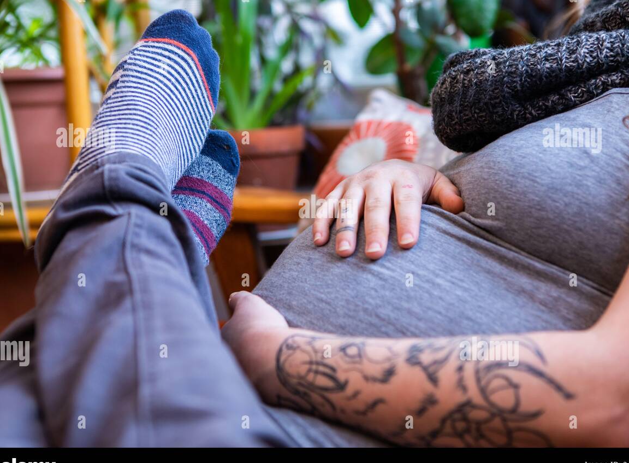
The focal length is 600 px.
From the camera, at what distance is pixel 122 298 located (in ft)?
1.40

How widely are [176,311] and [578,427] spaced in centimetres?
29

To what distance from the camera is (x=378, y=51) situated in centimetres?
172

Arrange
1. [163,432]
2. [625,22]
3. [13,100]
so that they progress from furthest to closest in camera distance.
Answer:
[13,100]
[625,22]
[163,432]

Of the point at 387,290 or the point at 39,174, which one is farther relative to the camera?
the point at 39,174

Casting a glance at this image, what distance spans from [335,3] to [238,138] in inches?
32.2

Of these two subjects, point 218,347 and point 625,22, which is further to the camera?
point 625,22

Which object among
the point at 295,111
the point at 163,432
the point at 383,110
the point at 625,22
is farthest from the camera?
the point at 295,111

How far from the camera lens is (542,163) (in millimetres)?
549

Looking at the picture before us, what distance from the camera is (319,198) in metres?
1.15

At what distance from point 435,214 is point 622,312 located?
8.3 inches

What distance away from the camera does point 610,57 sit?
2.03 ft

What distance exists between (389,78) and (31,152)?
46.2 inches

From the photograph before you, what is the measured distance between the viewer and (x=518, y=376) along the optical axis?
0.43 m

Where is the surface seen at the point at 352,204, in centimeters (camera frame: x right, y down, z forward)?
(4, -3, 62)

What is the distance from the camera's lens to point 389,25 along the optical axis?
188cm

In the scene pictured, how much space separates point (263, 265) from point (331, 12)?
3.95ft

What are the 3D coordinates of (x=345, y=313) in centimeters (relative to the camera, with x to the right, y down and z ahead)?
(3, 7, 54)

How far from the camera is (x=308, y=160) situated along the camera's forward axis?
192cm

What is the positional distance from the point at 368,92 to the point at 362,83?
0.05 metres

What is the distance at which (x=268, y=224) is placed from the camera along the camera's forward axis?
53.5 inches

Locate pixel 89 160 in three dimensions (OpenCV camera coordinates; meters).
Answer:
(-0.20, -0.06, 0.52)

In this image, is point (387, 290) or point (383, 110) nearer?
point (387, 290)
